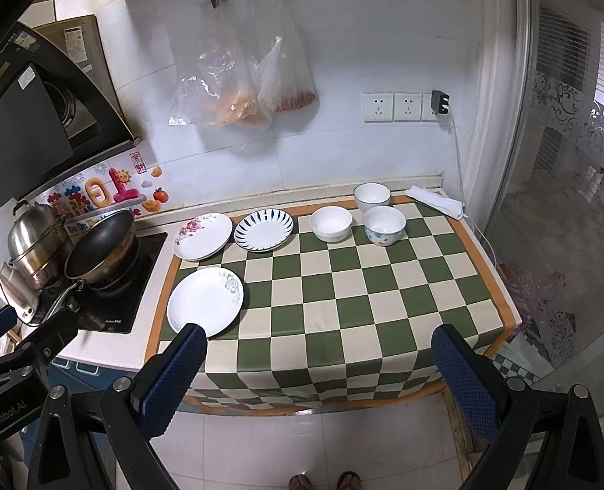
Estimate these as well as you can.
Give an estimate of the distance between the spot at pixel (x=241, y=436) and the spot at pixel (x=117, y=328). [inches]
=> 31.6
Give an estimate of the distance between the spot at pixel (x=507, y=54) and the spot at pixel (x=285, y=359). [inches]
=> 35.5
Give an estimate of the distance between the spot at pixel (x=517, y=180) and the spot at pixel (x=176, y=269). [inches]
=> 41.6
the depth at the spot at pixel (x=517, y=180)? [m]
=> 0.599
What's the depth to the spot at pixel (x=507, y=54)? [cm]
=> 39.6
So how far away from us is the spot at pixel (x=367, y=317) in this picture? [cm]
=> 56.4
